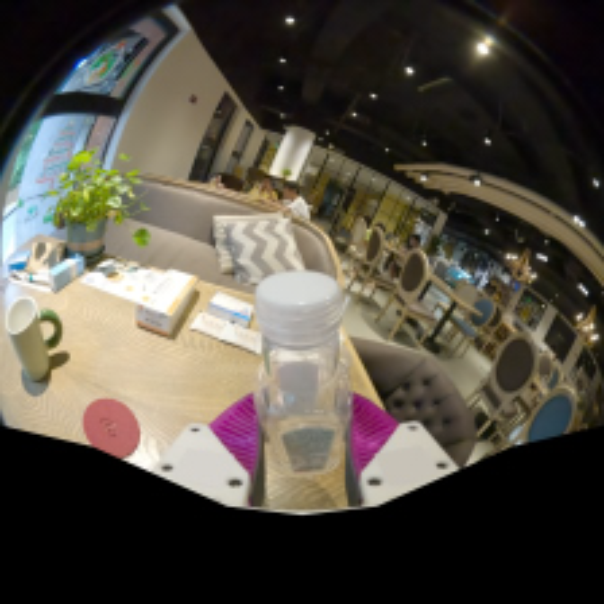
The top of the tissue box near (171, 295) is 5.2 cm above the table.
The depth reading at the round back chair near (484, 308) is 265.2 cm.
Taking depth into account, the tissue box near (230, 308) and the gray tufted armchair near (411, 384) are 70.2 cm apart.
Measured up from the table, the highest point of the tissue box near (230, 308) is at 2.2 cm.
